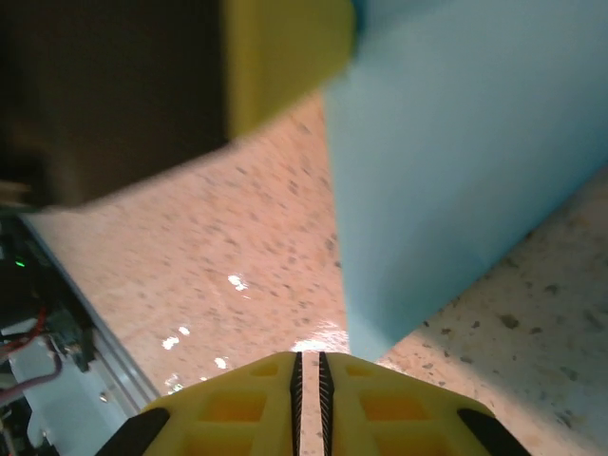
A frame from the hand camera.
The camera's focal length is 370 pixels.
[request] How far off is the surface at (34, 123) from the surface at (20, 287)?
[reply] ~33.6 cm
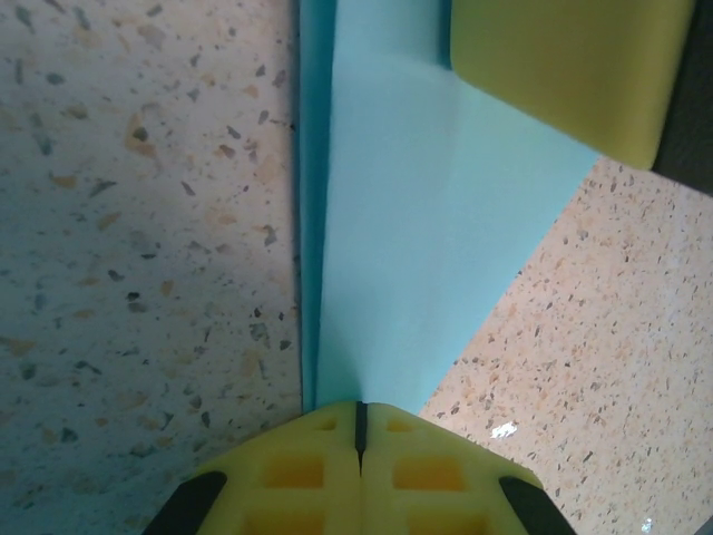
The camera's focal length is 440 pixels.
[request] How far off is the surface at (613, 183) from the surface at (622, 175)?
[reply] ~0.5 cm
